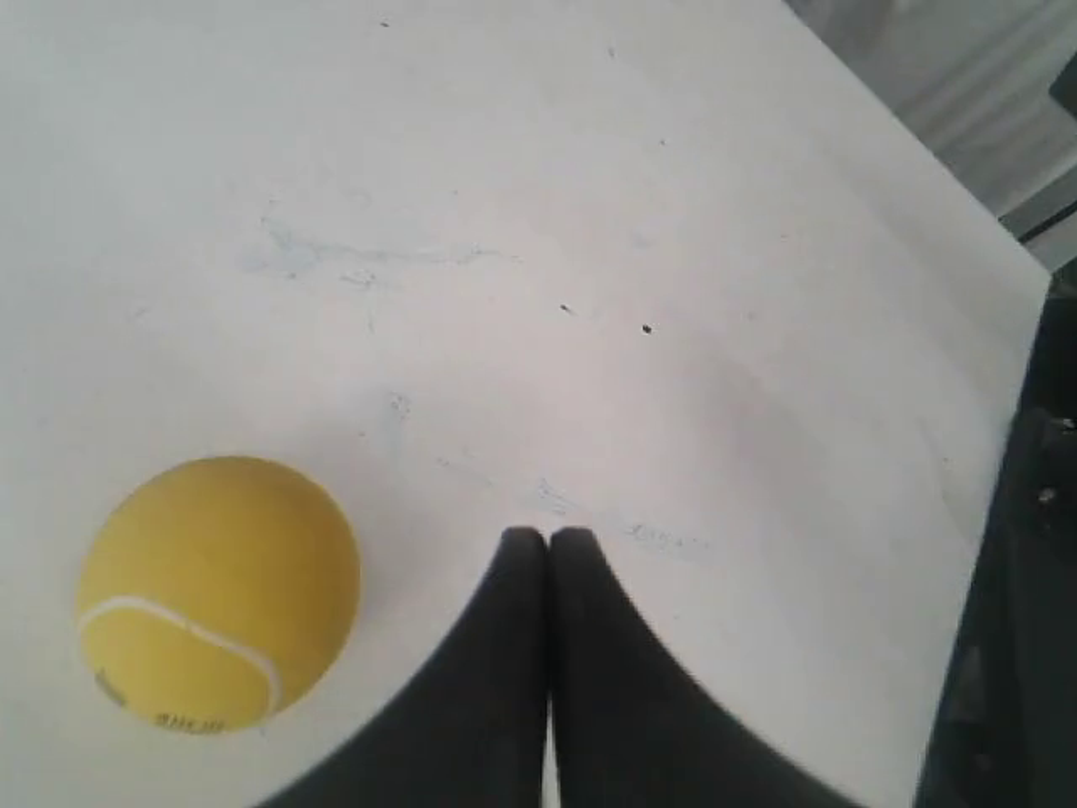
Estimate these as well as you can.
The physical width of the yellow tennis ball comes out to 5.4 cm.
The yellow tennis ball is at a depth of 15.7 cm.
